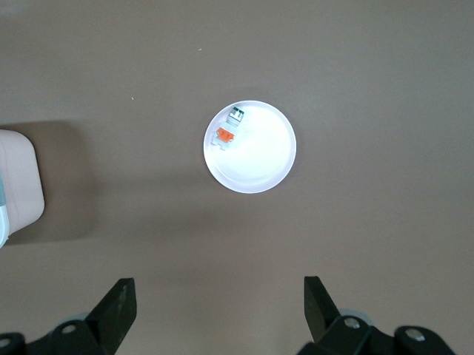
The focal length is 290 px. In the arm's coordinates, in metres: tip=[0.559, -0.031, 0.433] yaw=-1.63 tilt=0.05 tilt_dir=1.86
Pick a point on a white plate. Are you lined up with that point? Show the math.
White plate: at (259, 159)
Spot straight below the gripper: (240, 179)
Offset right in the image ~ 0.040 m
Offset up in the image ~ 0.042 m
Image right, in the arm's axes = (cos(yaw), sin(yaw)) = (cos(-1.63), sin(-1.63)) = (-0.059, -0.998)
Image up, in the arm's axes = (-sin(yaw), cos(yaw)) = (0.998, -0.059)
Move = offset right * image right + offset up * image up = 0.040 * (-0.059, -0.998) + 0.042 * (0.998, -0.059) = (0.040, -0.042) m
New position = tip + move = (0.559, -0.031) + (0.040, -0.042) = (0.599, -0.073) m
Distance to move = sqrt(0.040**2 + (-0.042)**2) = 0.058 m
Lined up (within 0.02 m)? 0.058 >= 0.02, so no
